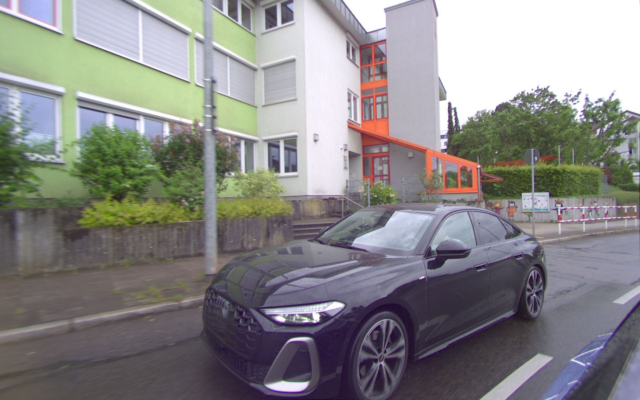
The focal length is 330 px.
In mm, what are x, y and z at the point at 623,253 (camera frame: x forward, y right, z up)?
(8858, 8226, -1485)

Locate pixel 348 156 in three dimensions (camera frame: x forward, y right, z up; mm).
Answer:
(18055, 1793, 2079)

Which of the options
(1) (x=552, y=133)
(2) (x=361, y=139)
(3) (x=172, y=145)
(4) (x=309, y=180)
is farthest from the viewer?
(1) (x=552, y=133)

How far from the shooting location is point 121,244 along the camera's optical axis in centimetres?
658

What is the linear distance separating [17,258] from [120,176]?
8.90ft

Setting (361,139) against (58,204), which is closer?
(58,204)

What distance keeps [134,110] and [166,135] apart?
164 centimetres

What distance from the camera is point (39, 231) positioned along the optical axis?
5803 mm

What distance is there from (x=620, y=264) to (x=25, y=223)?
12.0m

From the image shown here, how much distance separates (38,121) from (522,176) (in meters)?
22.9

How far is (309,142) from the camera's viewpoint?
1434cm

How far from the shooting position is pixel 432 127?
17.8 meters

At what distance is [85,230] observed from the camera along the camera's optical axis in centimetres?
620

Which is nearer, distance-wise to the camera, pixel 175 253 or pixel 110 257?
pixel 110 257

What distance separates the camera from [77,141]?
7.66 metres

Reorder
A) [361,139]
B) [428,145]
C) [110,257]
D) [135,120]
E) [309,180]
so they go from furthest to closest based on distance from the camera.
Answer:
[361,139]
[428,145]
[309,180]
[135,120]
[110,257]

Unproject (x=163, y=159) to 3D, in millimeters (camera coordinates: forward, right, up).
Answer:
(9348, -4300, 986)

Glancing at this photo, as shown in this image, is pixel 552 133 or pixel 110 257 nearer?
pixel 110 257

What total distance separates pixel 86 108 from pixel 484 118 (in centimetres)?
5632

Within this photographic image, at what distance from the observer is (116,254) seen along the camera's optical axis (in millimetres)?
6516

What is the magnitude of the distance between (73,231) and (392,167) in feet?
51.5

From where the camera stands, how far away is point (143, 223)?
7316 millimetres

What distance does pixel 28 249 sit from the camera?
5.70 metres
